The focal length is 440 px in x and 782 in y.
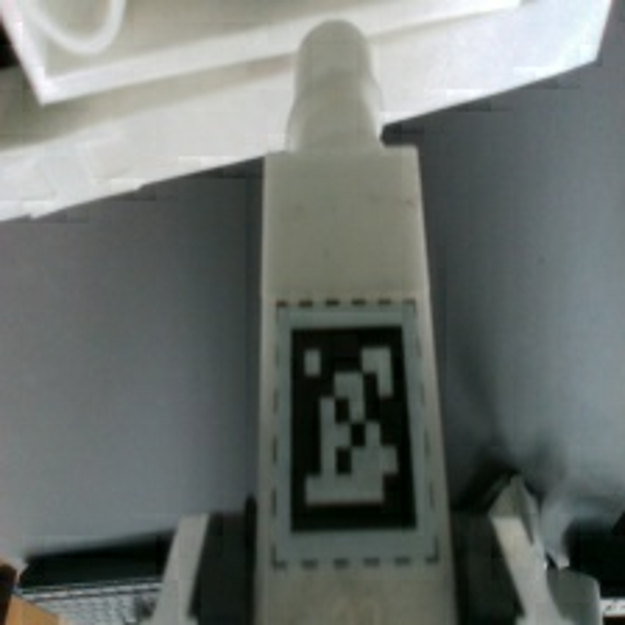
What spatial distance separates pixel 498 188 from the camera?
22.7cm

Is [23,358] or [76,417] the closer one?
[23,358]

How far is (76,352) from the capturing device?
303mm

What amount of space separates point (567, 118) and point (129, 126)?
0.191 metres

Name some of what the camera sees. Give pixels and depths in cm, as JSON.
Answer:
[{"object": "white tabletop", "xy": [168, 140], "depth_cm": 16.8}]

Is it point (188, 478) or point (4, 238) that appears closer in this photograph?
point (4, 238)

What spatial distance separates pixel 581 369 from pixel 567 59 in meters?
0.208

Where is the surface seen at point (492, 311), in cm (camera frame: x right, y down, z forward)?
(11.1, 0.1, 28.0)

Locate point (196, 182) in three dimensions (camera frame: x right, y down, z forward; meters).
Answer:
(-0.062, -0.036, 0.227)

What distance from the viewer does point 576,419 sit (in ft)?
1.168

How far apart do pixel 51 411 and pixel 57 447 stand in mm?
41

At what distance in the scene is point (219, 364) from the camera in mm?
312

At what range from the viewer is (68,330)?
0.289 m

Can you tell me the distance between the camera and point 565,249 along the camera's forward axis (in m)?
0.252

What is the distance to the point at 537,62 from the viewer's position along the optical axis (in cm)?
15.3

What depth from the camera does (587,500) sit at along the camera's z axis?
0.448 metres

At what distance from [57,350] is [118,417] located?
0.203 ft

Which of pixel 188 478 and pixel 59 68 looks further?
pixel 188 478
